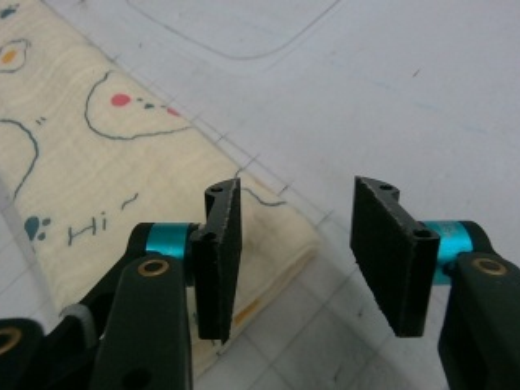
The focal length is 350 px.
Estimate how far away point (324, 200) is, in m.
0.126
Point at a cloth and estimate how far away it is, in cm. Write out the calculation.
Position in the image: (108, 164)
Edges: (30, 234), (148, 92)
Apparent size = sqrt((148 - 30)^2 + (234 - 92)^2) = 185 px
True size ≈ 7.5 cm
Distance from the camera = focal length * true size / apparent size = 350 * 7.5 / 185 = 14.2 cm
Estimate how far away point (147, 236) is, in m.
0.079
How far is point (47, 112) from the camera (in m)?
0.165
